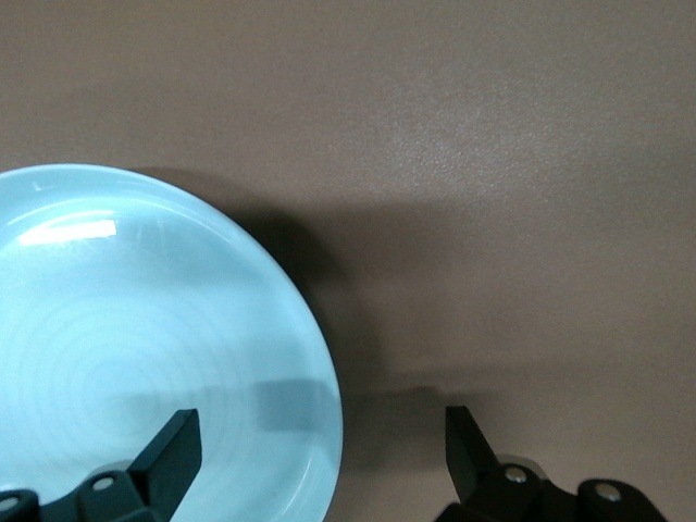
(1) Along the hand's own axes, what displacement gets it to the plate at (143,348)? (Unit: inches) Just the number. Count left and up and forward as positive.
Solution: 2.9, 1.0, 0.3
